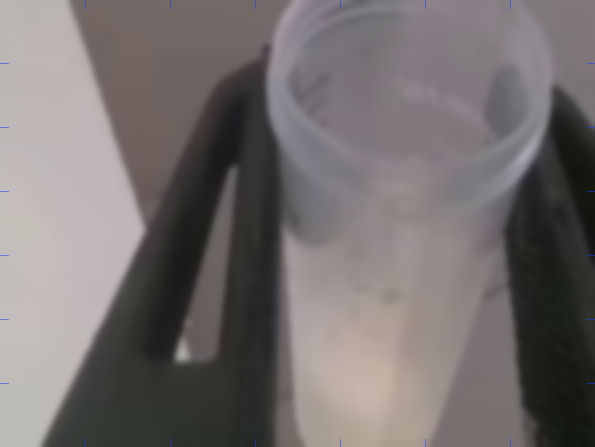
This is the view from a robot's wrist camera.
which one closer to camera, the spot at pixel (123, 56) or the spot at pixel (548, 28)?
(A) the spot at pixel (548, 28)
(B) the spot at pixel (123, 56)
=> A
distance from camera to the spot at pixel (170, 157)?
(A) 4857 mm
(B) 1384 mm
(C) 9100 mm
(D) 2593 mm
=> B
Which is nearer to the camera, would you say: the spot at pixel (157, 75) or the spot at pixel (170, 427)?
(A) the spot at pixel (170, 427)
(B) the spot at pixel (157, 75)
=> A
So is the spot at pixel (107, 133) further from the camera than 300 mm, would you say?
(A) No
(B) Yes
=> B
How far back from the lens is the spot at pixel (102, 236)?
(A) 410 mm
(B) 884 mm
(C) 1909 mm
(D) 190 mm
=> A
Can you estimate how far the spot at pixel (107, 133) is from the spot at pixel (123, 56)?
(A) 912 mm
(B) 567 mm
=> A
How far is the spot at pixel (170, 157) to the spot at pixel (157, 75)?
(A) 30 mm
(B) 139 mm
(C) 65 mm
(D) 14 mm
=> B
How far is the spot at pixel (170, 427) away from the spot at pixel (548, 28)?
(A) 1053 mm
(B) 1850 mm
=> A
